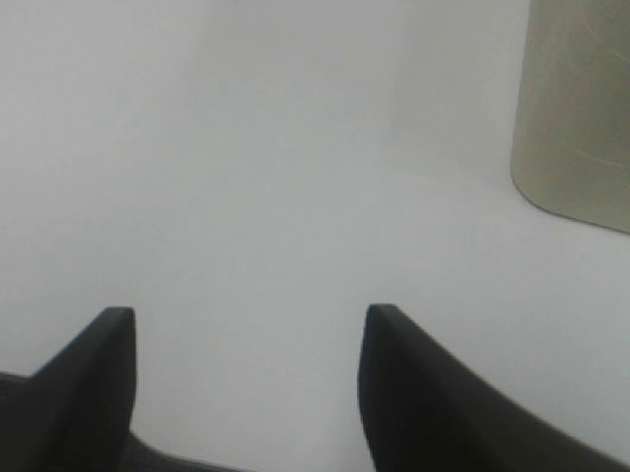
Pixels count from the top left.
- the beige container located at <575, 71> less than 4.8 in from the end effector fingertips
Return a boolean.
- false
